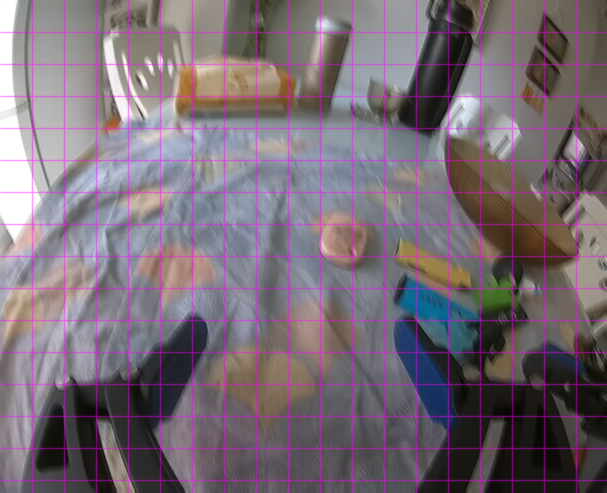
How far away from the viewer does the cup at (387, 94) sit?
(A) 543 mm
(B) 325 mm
A
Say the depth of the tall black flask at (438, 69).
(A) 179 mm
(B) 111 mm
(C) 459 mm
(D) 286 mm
C
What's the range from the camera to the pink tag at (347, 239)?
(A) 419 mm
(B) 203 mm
B
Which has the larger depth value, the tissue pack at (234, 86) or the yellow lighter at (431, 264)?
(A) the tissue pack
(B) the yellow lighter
A
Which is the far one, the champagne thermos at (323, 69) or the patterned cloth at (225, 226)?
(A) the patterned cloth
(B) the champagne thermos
B
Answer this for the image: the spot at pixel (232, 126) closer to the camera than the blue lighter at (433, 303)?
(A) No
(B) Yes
A
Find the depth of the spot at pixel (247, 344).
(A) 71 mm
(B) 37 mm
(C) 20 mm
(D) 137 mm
D
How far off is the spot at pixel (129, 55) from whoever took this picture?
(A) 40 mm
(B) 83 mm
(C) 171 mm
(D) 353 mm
D
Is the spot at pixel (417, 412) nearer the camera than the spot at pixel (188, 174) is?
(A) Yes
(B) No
A
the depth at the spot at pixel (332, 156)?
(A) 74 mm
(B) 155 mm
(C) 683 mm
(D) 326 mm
D
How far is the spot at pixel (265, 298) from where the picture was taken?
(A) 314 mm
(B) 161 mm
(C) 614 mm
B
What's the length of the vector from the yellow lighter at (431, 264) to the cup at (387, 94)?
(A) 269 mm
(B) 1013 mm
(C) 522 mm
C
